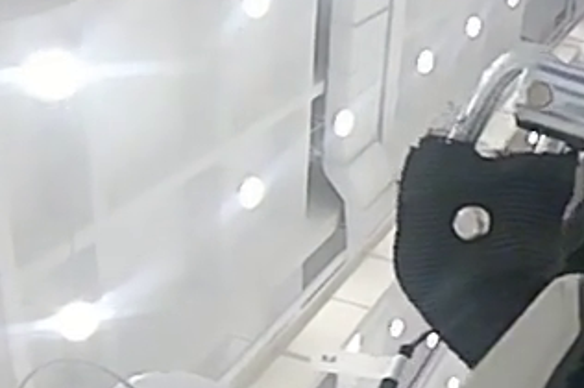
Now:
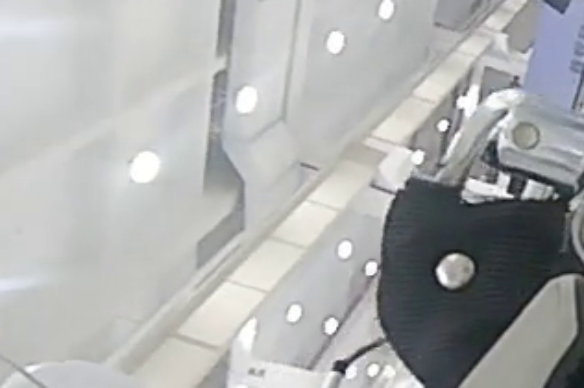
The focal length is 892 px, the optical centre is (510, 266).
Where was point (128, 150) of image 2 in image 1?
[236, 177]
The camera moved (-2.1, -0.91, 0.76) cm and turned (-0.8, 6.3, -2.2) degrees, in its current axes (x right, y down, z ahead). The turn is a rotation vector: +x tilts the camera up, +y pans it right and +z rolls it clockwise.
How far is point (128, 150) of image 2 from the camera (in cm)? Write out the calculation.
In image 1: (236, 177)
Lens distortion: small
Without the rotation = (236, 177) rotated by (0.8, -6.3, 2.2) degrees = (128, 148)
Parallax in y = 148 - 150 = -2 px, too small to triangulate
Depth ≈ 472.9 cm
